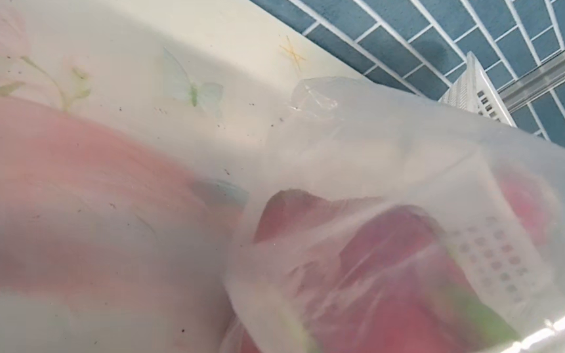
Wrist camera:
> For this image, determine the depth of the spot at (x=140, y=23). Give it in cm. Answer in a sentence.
Seen from the camera, the spot at (x=140, y=23) lies at a depth of 26.1 cm.
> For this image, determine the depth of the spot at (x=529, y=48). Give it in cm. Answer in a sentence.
The picture puts the spot at (x=529, y=48) at a depth of 60.8 cm.
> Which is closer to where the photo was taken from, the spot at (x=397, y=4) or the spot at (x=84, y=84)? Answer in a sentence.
Looking at the spot at (x=397, y=4) and the spot at (x=84, y=84), what sits nearer the lens is the spot at (x=84, y=84).
